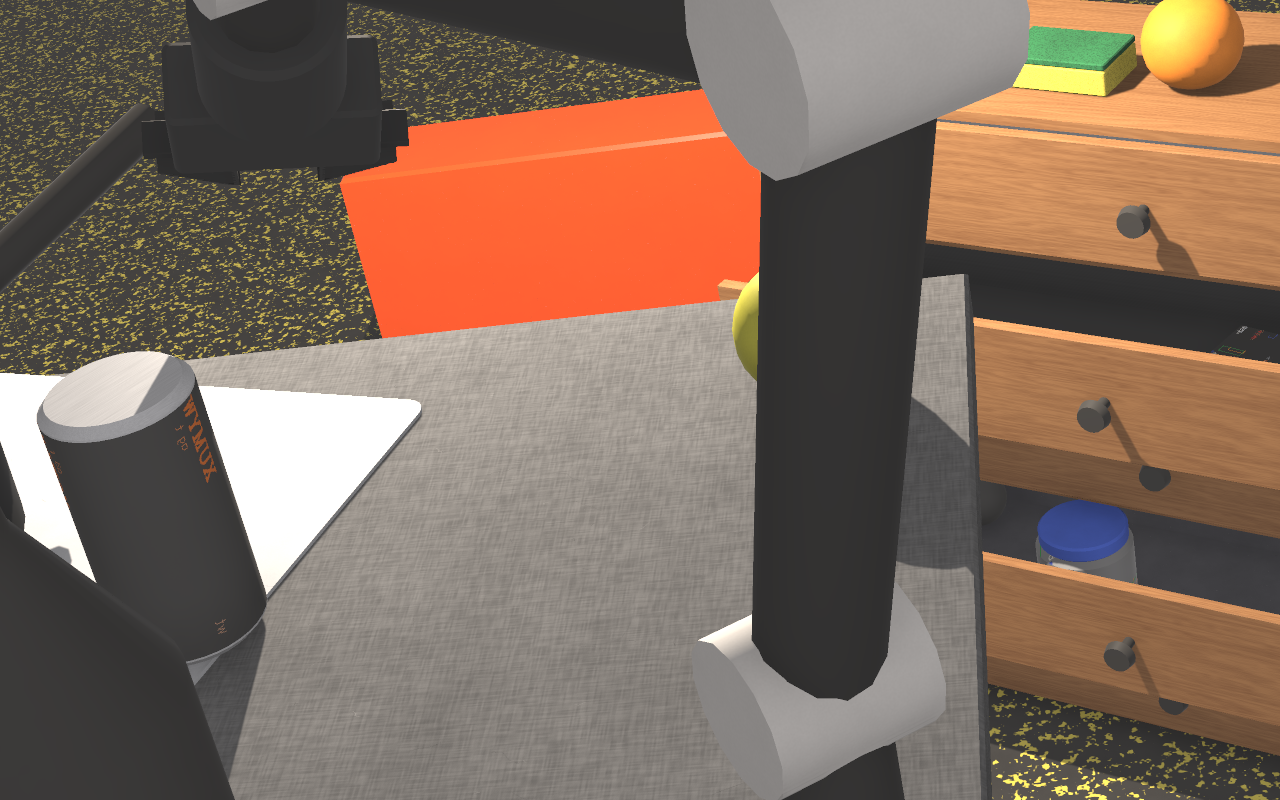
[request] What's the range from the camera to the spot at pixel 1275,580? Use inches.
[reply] 85.2
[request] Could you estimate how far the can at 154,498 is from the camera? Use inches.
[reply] 37.3
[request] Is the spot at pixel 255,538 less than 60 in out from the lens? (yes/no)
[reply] yes
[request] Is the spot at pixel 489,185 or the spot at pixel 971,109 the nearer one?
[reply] spot at pixel 971,109
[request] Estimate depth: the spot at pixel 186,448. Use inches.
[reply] 37.4
